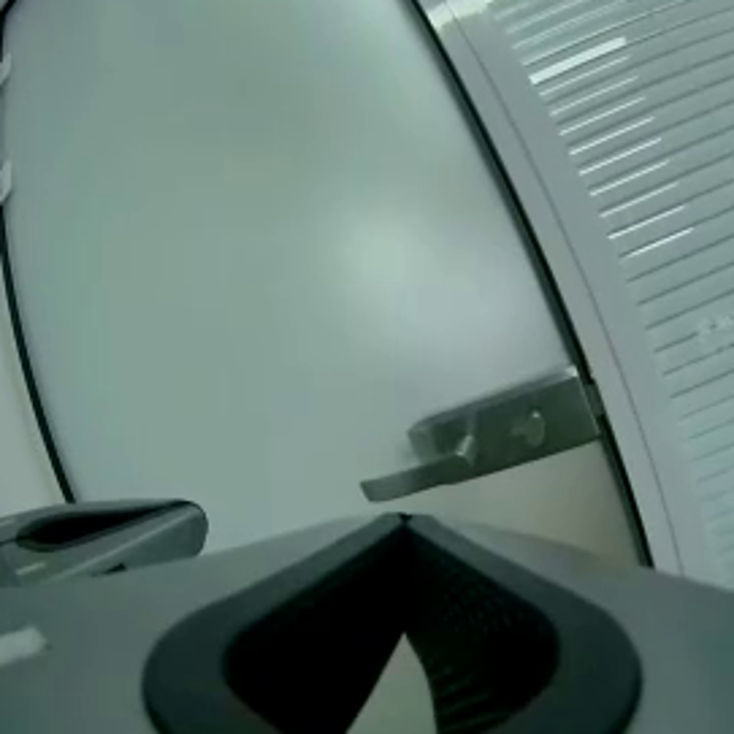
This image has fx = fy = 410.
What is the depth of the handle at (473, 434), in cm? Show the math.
Physical size ≈ 6.9 cm
Edge pixels: (464, 405), (486, 475)
Size in the image = sqrt((486 - 464)^2 + (475 - 405)^2) = 73 px
Distance from the camera = focal length * physical size / size in the image = 410 * 6.9 / 73 = 38.8 cm
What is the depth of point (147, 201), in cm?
48.5
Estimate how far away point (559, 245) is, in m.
0.324
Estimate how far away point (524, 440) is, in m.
0.351
